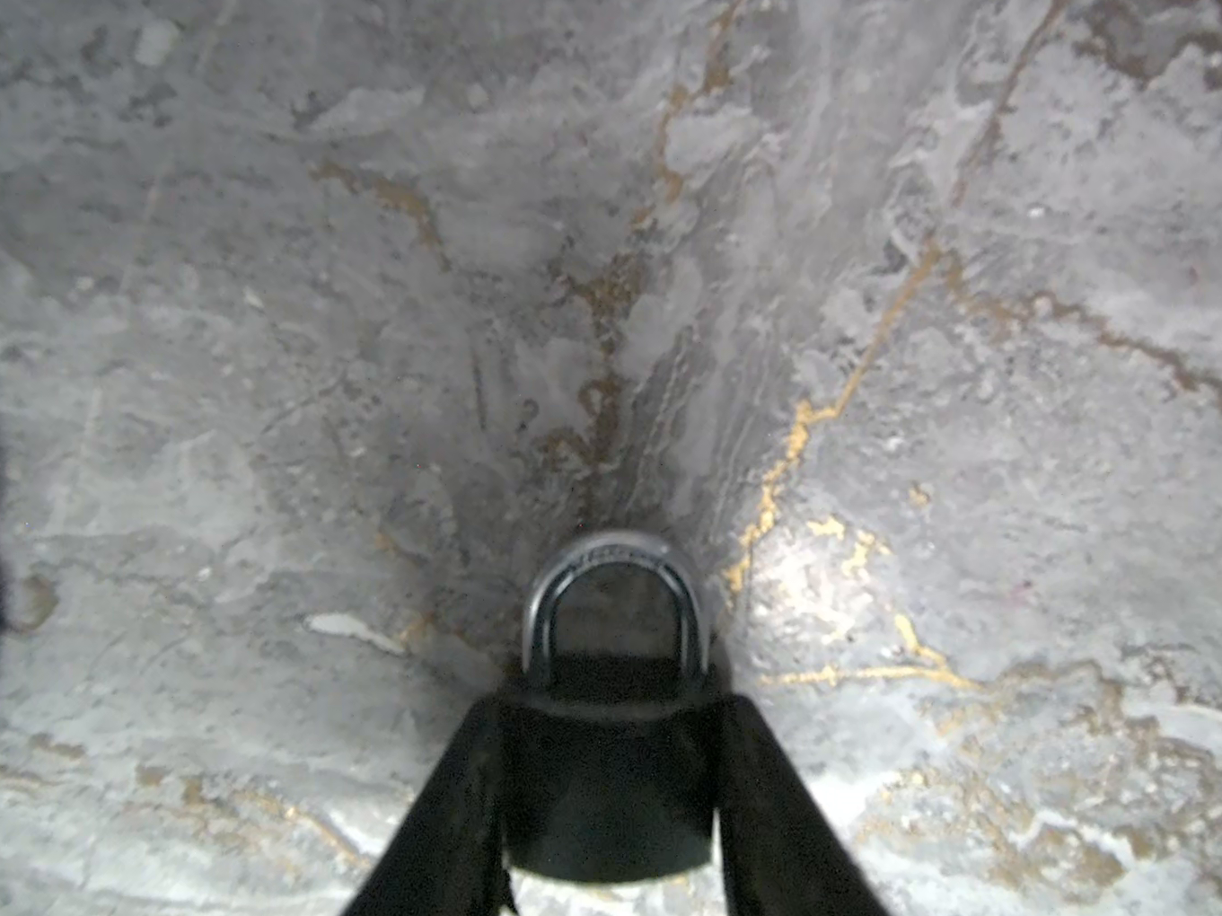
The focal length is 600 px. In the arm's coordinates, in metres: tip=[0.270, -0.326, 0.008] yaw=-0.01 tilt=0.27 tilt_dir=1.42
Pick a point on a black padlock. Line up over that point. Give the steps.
Black padlock: pixel (608, 775)
Where the gripper would land: (609, 740)
Gap right in the picture ≈ 0.000 m
Gap up in the picture ≈ 0.005 m, ignoring height (the point only appears below the landing spot because of the viewpoint)
Picture right, in the arm's axes = (cos(yaw), sin(yaw)) = (cos(-0.01), sin(-0.01)) = (1.000, -0.010)
Picture up, in the arm's axes = (-sin(yaw), cos(yaw)) = (0.010, 1.000)
Move = gap right × picture right + gap up × picture up = 0.000 × (1.000, -0.010) + 0.005 × (0.010, 1.000) = (0.000, 0.005) m
Target = tip + move = (0.270, -0.326) + (0.000, 0.005) = (0.270, -0.321) m
Length of the move = √(0.000² + 0.005²) = 0.005 m
Lined up to begin with (within 0.02 m)? 0.005 < 0.02, so yes
